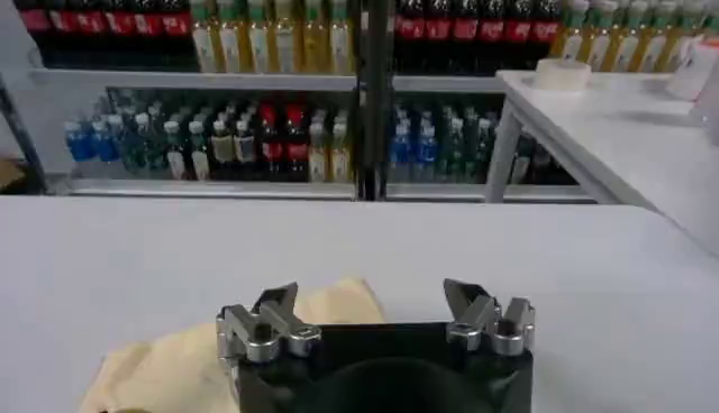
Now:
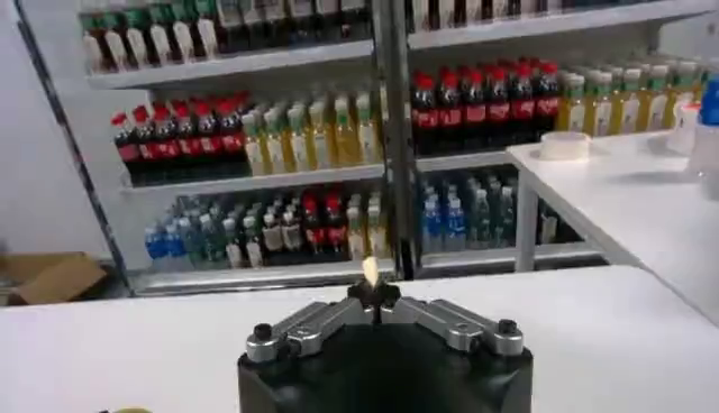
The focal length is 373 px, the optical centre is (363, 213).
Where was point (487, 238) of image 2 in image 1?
[456, 172]
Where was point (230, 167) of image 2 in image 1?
[173, 58]
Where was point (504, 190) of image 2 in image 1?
[482, 122]
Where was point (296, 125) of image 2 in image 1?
[256, 15]
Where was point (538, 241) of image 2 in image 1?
[509, 181]
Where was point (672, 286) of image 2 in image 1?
[691, 234]
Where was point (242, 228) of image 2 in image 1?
[187, 134]
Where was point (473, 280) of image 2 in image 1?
[468, 208]
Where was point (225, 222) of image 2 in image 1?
[166, 125]
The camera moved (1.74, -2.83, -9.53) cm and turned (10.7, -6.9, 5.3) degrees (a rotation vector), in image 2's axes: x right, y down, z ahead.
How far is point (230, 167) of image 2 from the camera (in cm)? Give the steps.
Match in image 1: (173, 58)
Lens distortion: small
With the camera's turn undone = (173, 58) rotated by (-10.7, 6.9, -5.3) degrees = (226, 154)
Disparity in y = 154 - 167 = -13 px
Pixels from centre = 154 - 213 = -59 px
Depth = (focal length * move down - pixels from centre * move ahead) / disparity = (373 * (-2.83) - (-59) * (-9.53)) / (-13) = (-1055.59 - 562.27) / (-13) = -1617.86 / (-13) = 124.5 cm
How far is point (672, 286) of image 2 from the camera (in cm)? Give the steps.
Match in image 1: (691, 234)
Lens distortion: small
With the camera's turn undone = (691, 234) rotated by (-10.7, 6.9, -5.3) degrees = (794, 275)
Disparity in x = 794 - 672 = 122 px
Pixels from centre = 794 - 363 = 431 px
Depth = (focal length * move right - pixels from centre * move ahead) / disparity = (373 * 1.74 - 431 * (-9.53)) / 122 = (649.02 - (-4107.43)) / 122 = 4756.45 / 122 = 39.0 cm
